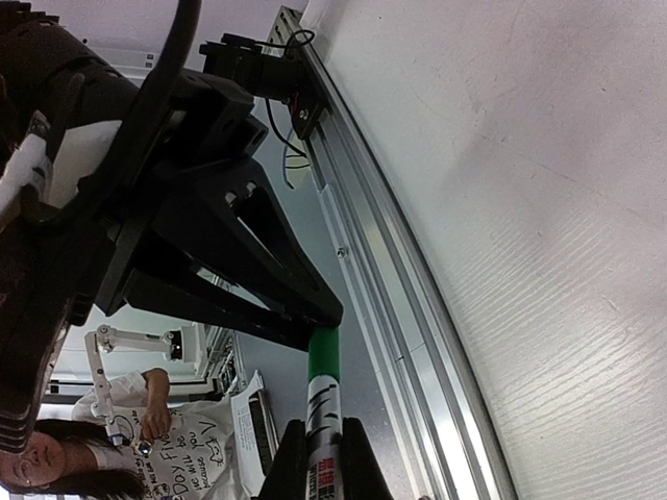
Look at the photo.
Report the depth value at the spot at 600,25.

approx. 13.7 cm

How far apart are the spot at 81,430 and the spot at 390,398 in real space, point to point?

approx. 99.3 cm

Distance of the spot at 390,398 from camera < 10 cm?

no

